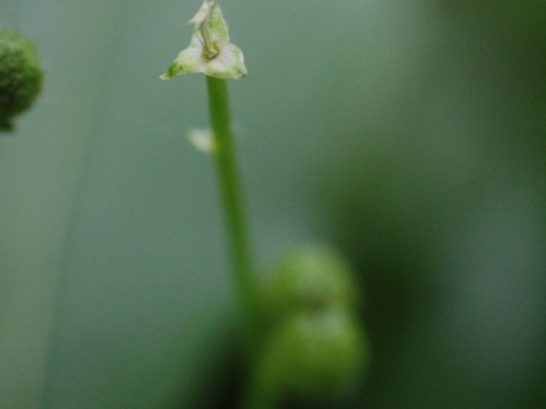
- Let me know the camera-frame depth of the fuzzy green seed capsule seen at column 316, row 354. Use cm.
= 8.0
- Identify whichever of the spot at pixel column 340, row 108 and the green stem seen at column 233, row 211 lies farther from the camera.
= spot at pixel column 340, row 108
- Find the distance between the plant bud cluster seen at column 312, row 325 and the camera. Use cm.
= 8.1
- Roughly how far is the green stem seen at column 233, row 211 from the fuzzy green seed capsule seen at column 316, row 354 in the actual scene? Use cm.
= 1.2
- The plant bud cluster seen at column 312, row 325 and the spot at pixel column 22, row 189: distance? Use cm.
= 2.3
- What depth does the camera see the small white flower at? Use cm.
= 6.3
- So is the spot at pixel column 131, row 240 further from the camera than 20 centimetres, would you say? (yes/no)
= no
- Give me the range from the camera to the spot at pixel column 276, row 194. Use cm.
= 10.0
